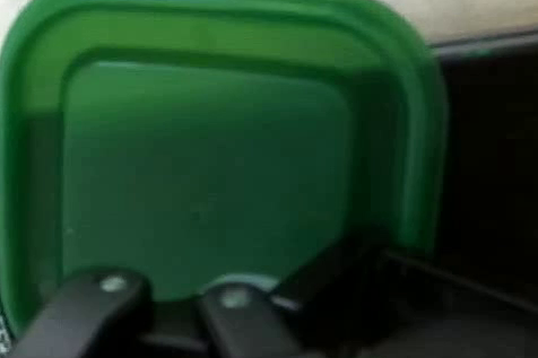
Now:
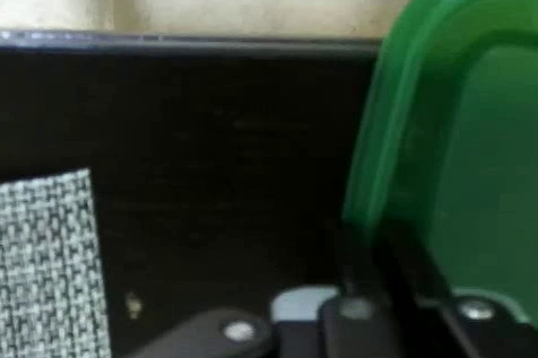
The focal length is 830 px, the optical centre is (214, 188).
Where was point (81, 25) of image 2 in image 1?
hidden
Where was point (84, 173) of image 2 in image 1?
out of view
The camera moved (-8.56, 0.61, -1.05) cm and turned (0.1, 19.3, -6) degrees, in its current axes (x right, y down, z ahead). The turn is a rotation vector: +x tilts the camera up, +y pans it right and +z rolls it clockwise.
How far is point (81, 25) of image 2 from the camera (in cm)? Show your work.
In image 1: hidden, so can't triangulate
Estimated depth ≈ 87.4 cm
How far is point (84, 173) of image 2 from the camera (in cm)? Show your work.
In image 1: out of view, so can't triangulate
Estimated depth ≈ 16.3 cm
